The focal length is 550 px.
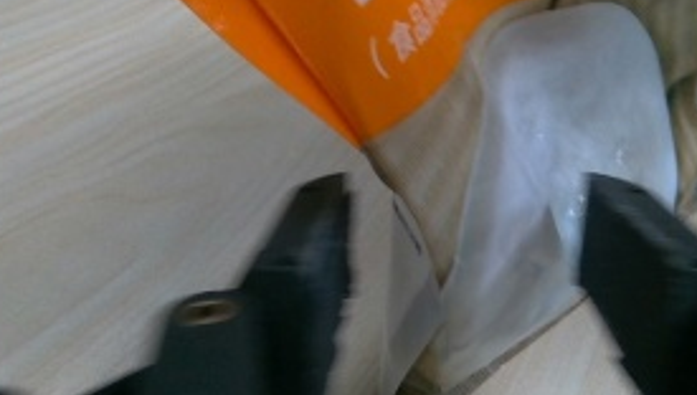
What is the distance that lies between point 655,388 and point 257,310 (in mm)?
56

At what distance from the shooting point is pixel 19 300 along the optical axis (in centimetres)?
14.9

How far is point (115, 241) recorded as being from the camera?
0.163 m

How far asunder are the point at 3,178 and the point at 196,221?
5.4cm

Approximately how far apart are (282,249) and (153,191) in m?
0.108

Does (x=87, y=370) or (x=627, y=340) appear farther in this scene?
(x=87, y=370)

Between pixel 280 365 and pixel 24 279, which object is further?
pixel 24 279

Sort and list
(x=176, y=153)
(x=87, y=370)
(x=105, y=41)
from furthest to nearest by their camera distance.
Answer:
1. (x=105, y=41)
2. (x=176, y=153)
3. (x=87, y=370)

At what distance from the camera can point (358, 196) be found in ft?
0.618

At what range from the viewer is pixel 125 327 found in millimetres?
149

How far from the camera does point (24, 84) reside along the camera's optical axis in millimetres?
192

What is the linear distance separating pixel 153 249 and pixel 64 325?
2.8cm

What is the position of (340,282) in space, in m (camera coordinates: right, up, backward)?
(-0.001, -0.014, -0.091)

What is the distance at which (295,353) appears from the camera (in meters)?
0.075

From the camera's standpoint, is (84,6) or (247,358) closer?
(247,358)

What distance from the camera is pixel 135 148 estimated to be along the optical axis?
0.603 ft

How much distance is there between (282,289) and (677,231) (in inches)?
2.28

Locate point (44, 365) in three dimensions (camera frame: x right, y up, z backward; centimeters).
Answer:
(-7.1, -4.0, -14.0)

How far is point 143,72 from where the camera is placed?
20.5 centimetres

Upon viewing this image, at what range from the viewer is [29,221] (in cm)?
16.2

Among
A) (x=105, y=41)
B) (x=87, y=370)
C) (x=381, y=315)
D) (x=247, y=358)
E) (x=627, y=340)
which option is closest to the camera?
(x=247, y=358)

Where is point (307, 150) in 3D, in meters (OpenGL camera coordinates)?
(-0.013, 0.017, -0.196)

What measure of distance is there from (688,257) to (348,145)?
0.466 feet
